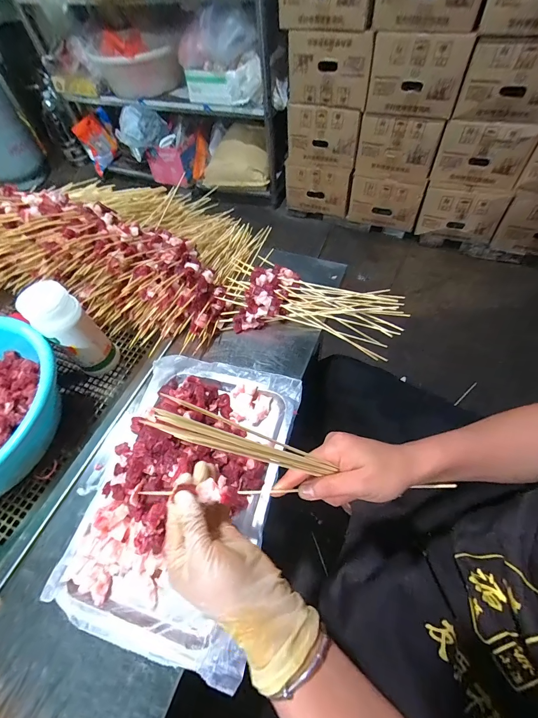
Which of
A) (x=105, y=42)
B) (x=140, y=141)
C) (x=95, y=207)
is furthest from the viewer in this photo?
(x=140, y=141)

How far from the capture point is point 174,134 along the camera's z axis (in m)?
1.526

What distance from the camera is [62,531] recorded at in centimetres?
38.9

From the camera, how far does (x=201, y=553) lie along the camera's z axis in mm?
242

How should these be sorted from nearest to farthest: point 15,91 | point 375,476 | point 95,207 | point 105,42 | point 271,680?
1. point 271,680
2. point 375,476
3. point 95,207
4. point 105,42
5. point 15,91

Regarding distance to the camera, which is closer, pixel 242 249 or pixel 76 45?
pixel 242 249

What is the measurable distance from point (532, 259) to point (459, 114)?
633mm

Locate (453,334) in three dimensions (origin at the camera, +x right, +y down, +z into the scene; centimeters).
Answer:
(80.0, -10.6, 137.8)

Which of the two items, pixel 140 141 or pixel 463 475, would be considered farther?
pixel 140 141

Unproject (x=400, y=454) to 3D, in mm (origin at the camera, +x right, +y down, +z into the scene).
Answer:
(121, 87, 293)

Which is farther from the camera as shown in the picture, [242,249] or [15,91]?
[15,91]

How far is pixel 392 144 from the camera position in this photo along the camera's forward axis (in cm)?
122.7

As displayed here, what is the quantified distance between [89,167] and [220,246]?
6.574 ft

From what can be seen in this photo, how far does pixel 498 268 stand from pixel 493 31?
30.85 inches

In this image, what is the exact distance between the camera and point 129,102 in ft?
4.694

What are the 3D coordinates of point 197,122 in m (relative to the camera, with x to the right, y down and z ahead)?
(-0.334, -1.111, 1.494)

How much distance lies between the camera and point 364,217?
1.464 m

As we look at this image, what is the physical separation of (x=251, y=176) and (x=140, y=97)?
1.895ft

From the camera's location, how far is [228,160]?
4.737 ft

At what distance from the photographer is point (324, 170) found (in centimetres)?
139.8

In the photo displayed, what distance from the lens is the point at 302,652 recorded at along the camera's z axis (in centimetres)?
22.7

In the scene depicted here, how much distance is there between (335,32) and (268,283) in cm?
103.3

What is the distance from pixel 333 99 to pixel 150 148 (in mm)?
935
